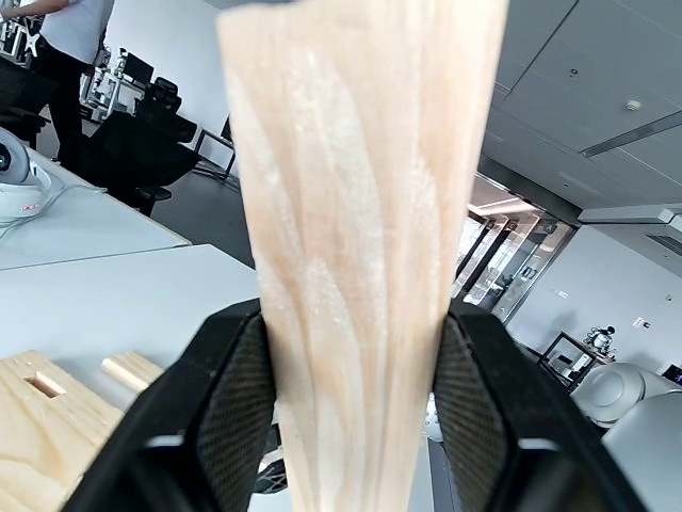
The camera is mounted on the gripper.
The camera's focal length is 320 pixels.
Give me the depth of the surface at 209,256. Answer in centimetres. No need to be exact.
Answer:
82 centimetres.
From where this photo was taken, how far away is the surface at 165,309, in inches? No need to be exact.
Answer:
21 inches.
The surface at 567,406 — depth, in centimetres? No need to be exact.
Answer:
5 centimetres.
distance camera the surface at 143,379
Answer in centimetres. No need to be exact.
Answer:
38 centimetres.
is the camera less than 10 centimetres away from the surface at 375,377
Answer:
Yes.
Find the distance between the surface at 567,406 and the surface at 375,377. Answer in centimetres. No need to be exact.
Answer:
4 centimetres.
